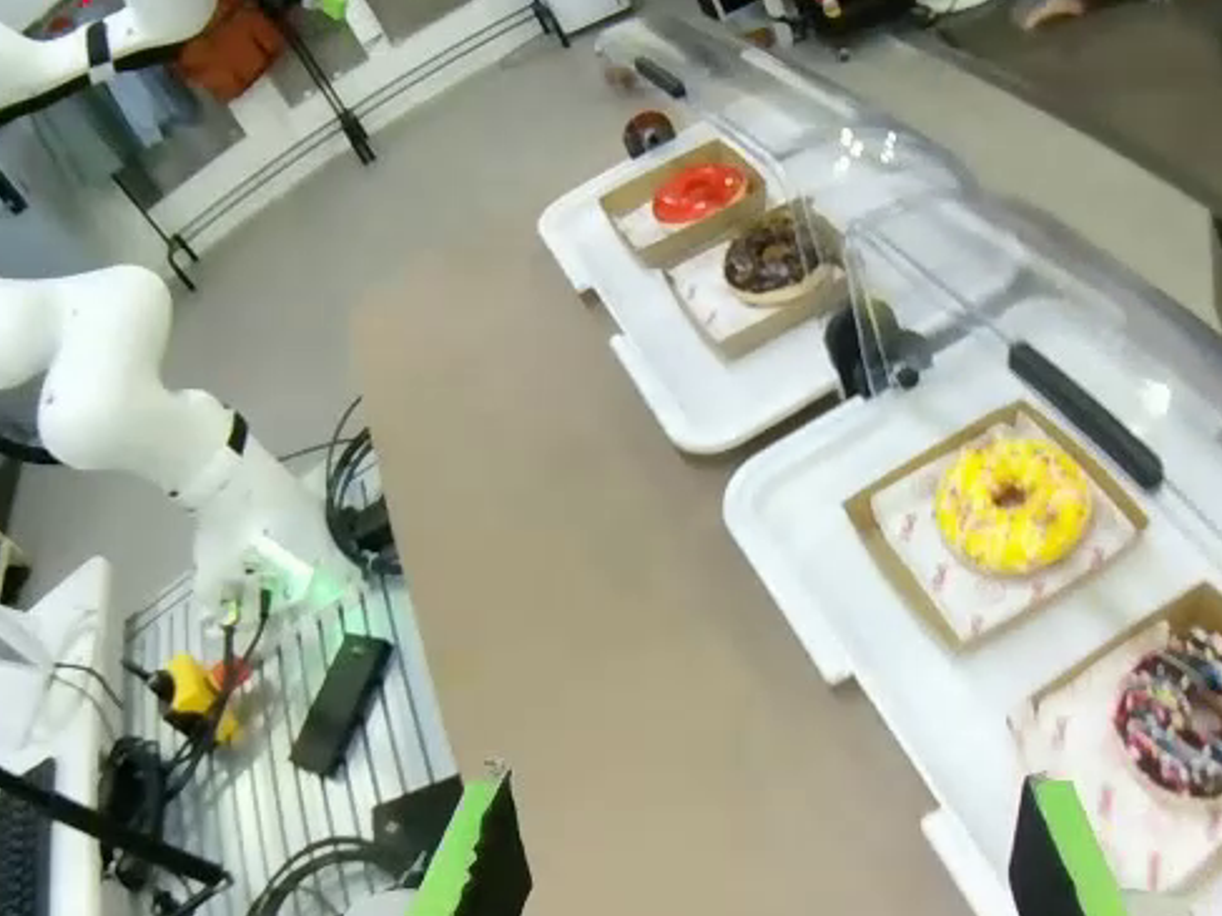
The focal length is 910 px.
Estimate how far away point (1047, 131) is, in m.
2.223
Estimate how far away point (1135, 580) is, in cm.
50.0
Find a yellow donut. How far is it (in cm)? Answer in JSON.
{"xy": [1012, 498], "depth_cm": 54.7}
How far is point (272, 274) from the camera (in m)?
3.273
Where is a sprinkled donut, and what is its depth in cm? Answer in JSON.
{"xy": [1203, 711], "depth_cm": 41.2}
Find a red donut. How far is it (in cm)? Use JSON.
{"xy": [706, 189], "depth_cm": 81.8}
